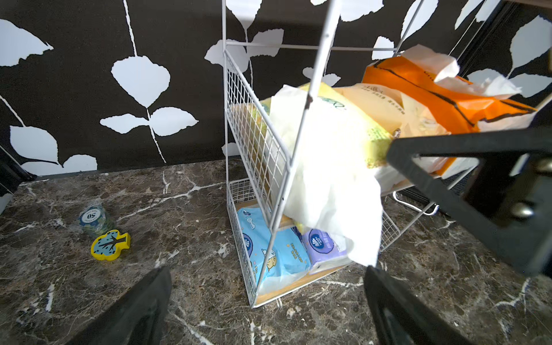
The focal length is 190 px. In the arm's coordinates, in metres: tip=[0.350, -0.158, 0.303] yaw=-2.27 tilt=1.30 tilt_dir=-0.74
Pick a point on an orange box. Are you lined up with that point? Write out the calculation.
Orange box: pixel (442, 92)
Going straight down, the gripper lands: below the image
Gap right in the image ≈ 0.180 m
Gap up in the image ≈ 0.166 m
Image right, in the arm's axes = (cos(yaw), sin(yaw)) = (cos(-2.27), sin(-2.27)) = (-0.644, -0.765)
Image up, in the arm's axes = (-sin(yaw), cos(yaw)) = (0.765, -0.644)
Move = gap right × image right + gap up × image up = 0.180 × (-0.644, -0.765) + 0.166 × (0.765, -0.644) = (0.011, -0.245) m
New position = tip + move = (0.350, -0.158) + (0.011, -0.245) = (0.361, -0.403) m
Distance to move = √(0.011² + (-0.245)²) = 0.245 m
Lined up (within 0.02 m)? 0.245 ≥ 0.02, so no
